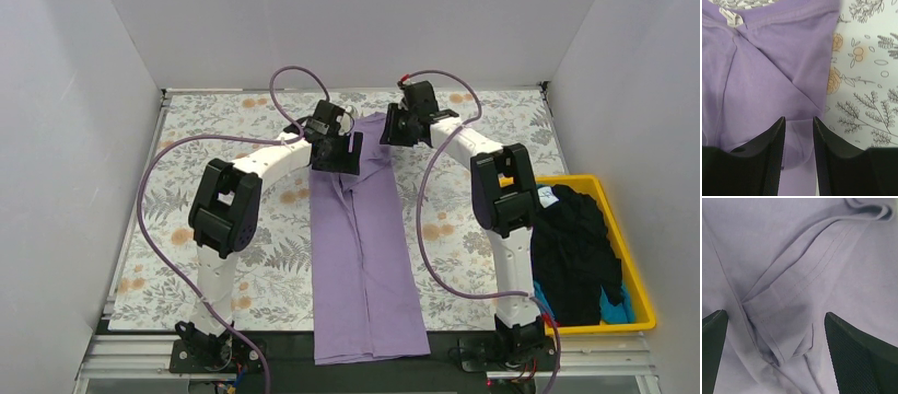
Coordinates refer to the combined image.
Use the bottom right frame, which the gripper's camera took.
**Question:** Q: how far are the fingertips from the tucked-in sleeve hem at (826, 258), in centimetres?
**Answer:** About 6.0 centimetres.

